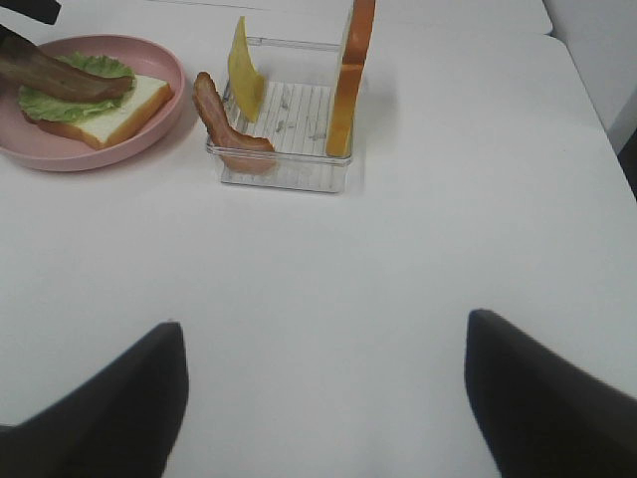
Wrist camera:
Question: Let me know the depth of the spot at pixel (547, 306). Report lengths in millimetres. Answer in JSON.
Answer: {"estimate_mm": 401}

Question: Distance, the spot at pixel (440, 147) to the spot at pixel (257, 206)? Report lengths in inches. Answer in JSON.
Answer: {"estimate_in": 8.0}

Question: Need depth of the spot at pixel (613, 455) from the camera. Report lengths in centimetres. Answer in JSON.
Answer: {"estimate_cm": 6.5}

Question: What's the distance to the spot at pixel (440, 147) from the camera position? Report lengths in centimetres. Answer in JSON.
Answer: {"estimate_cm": 51.7}

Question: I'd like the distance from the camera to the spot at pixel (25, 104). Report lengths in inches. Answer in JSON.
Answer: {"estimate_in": 19.4}

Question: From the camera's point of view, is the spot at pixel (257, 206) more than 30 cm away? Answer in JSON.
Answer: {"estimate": true}

